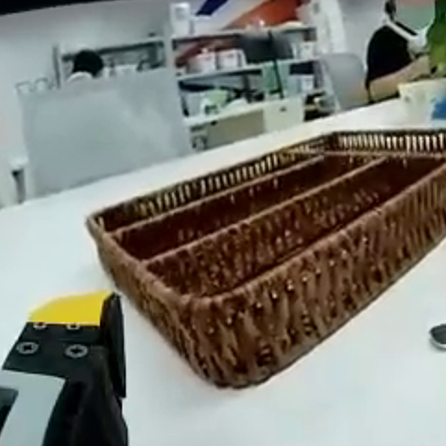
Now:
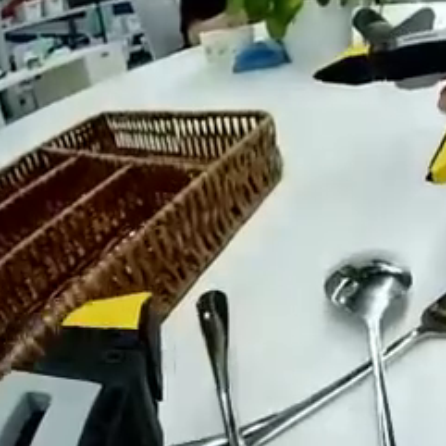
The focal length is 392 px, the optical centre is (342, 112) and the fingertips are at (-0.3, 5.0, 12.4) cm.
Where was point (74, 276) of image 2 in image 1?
[335, 229]
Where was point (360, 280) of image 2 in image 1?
out of view
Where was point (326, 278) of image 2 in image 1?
out of view
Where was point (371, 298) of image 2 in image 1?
out of view
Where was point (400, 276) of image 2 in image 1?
out of view
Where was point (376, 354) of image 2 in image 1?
out of view
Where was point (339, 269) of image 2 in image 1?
out of view
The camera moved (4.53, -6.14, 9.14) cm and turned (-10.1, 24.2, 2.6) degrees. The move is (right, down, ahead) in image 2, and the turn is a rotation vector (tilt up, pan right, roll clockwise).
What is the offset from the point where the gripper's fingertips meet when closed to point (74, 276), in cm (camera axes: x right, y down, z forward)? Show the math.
In image 1: (335, 229)
Lens distortion: too large to triangulate
Depth: about 19.8 cm
Right of the camera: about -17.8 cm
Down from the camera: about 10.9 cm
From the fingertips = (right, down, depth) - fingertips = (-17.8, 10.9, 19.8) - (-0.3, 5.0, 12.4) = (-17.5, 5.9, 7.4) cm
Between the fingers? no
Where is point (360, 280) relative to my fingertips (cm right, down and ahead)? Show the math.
In image 1: out of view, so can't triangulate
Depth: about 19.0 cm
Right of the camera: about 0.9 cm
Down from the camera: about 8.7 cm
From the fingertips = (right, down, depth) - fingertips = (0.9, 8.7, 19.0) - (-0.3, 5.0, 12.4) = (1.2, 3.7, 6.6) cm
Between the fingers? no
